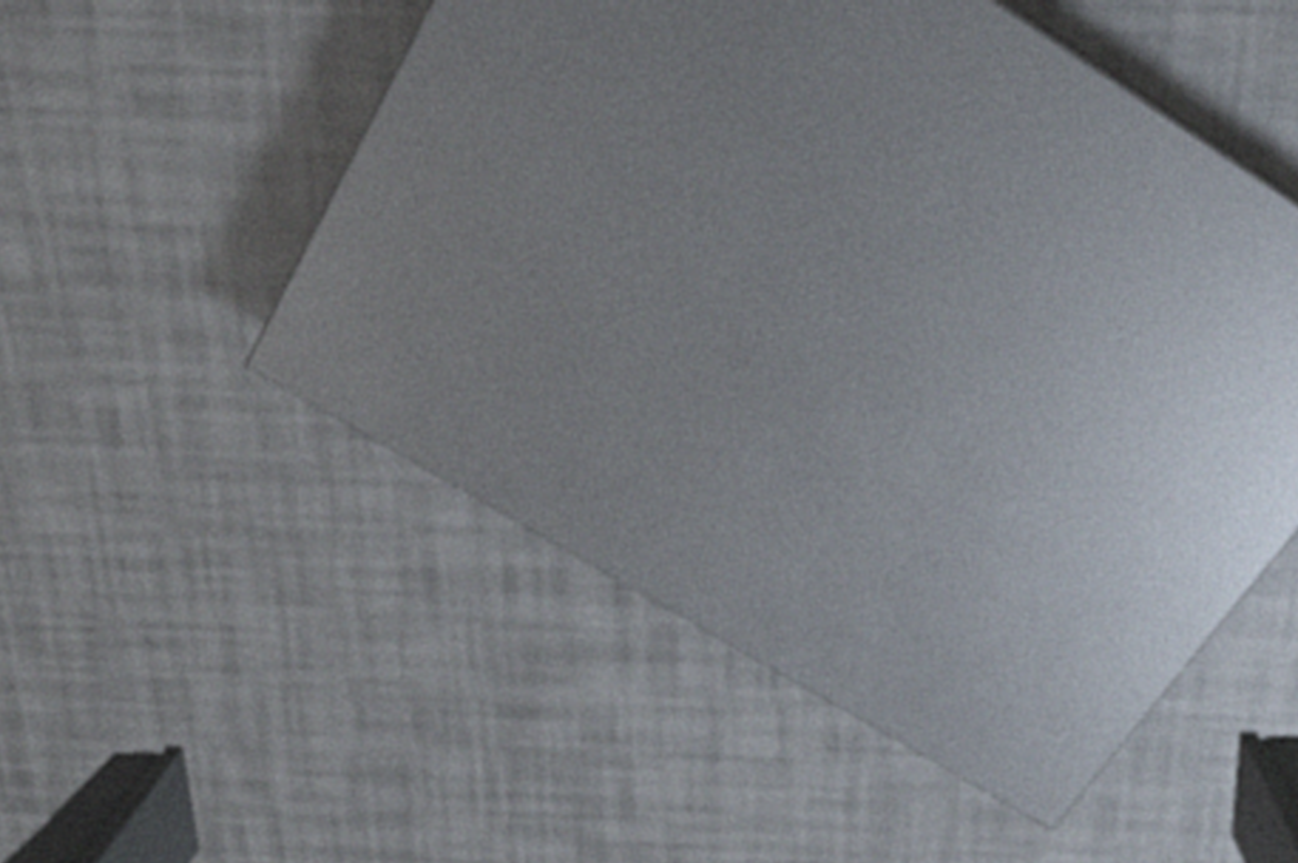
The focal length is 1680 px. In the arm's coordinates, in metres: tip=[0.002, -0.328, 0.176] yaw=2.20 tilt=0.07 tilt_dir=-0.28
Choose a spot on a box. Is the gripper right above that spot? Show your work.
Box: at (856, 344)
Going straight down, the gripper lands at: (821, 260)
Gap right in the image ≈ 0.007 m
Gap up in the image ≈ -0.018 m
Image right, in the arm's axes = (cos(yaw), sin(yaw)) = (cos(2.20), sin(2.20)) = (-0.589, 0.808)
Image up, in the arm's axes = (-sin(yaw), cos(yaw)) = (-0.808, -0.589)
Move = gap right · image right + gap up · image up = 0.007 · (-0.589, 0.808) + (-0.018) · (-0.808, -0.589) = (0.010, 0.016) m
Goal = tip + move = (0.002, -0.328) + (0.010, 0.016) = (0.012, -0.312) m
Distance to move = √(0.010² + 0.016²) = 0.019 m
Lined up (within 0.02 m)? 0.019 < 0.02, so yes
